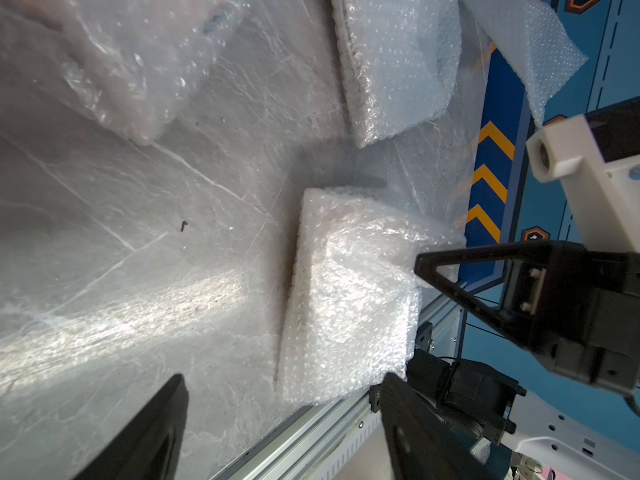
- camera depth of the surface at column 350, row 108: 24.4 centimeters.
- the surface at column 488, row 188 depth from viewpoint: 63.8 centimeters.
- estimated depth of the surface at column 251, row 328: 22.4 centimeters.
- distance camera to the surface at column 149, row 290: 15.6 centimeters.
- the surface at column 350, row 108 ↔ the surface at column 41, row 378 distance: 27.5 centimeters.
